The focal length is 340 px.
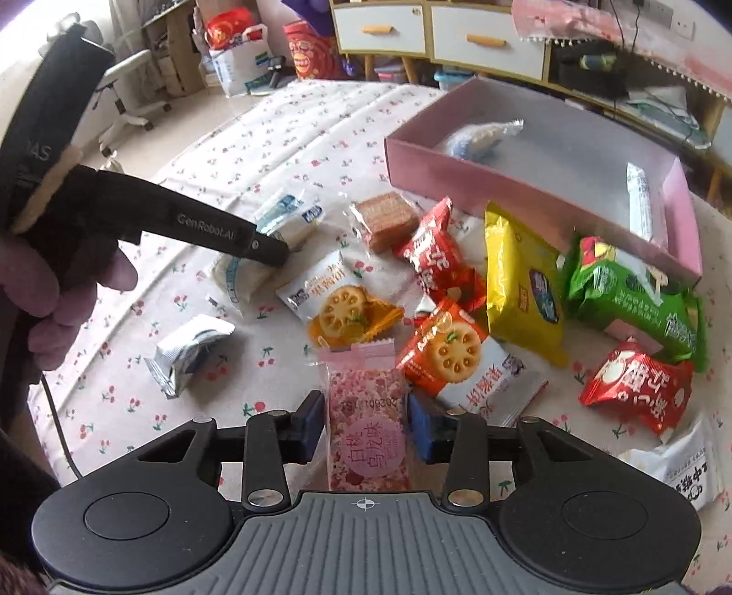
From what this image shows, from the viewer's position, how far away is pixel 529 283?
16.6 cm

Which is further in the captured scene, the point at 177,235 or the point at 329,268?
the point at 329,268

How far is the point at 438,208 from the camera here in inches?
8.16

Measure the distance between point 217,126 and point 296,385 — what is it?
62.00 inches

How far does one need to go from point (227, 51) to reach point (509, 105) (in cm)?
163.6

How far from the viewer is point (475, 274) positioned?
0.611ft

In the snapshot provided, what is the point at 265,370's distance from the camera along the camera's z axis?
19.2 cm

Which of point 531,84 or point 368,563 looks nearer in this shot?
point 368,563

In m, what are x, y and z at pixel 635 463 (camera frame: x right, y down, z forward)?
(0.142, 0.078, 0.126)

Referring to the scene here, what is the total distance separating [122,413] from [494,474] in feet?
0.771

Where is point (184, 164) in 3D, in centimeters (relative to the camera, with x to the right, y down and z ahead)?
(-23.9, -19.9, 37.0)

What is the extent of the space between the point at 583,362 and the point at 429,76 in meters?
1.234

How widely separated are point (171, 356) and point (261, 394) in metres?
0.062

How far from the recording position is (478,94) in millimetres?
320

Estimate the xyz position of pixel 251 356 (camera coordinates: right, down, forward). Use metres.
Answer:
(-0.070, 0.024, 0.199)

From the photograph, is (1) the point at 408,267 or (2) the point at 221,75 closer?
(1) the point at 408,267

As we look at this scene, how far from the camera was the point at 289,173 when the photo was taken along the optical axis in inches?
12.08

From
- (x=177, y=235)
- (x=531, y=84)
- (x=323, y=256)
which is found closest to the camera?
(x=177, y=235)

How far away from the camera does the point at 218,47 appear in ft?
3.945

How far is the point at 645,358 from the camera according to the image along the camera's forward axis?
13.3cm

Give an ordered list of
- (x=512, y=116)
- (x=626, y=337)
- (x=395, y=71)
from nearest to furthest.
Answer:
(x=626, y=337), (x=512, y=116), (x=395, y=71)

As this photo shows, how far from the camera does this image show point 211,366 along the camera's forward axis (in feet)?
0.650

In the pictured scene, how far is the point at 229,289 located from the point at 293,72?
5.476 feet
